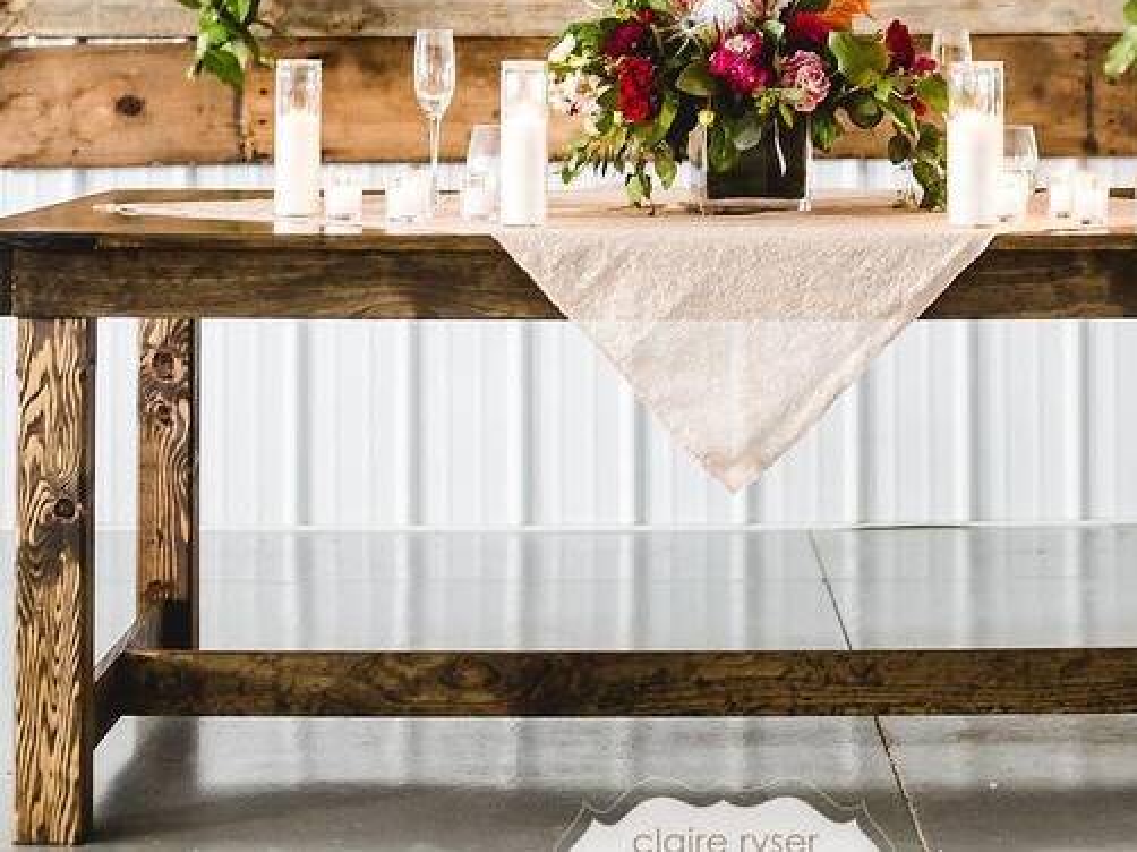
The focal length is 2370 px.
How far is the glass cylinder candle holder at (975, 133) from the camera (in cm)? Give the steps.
Endpoints: (975, 60), (975, 226)
Actual size ≈ 20.8 cm
Size in pixels = 226 − 60 = 166 px
Distance = focal length × actual size ÷ size in pixels = 2370 × 20.8 ÷ 166 = 297.0 cm
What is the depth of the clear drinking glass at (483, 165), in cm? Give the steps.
Endpoints: (483, 123), (478, 220)
Actual size ≈ 12.8 cm
Size in pixels = √((483 − 478)² + (220 − 123)²) = 97 px
Distance = focal length × actual size ÷ size in pixels = 2370 × 12.8 ÷ 97 = 312.7 cm
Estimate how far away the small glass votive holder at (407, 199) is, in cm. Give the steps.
Endpoints: (410, 167), (410, 224)
Actual size ≈ 7.3 cm
Size in pixels = 224 − 167 = 57 px
Distance = focal length × actual size ÷ size in pixels = 2370 × 7.3 ÷ 57 = 303.5 cm
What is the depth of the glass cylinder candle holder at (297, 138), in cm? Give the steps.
Endpoints: (297, 58), (295, 219)
Actual size ≈ 21.6 cm
Size in pixels = √((297 − 295)² + (219 − 58)²) = 161 px
Distance = focal length × actual size ÷ size in pixels = 2370 × 21.6 ÷ 161 = 318.0 cm
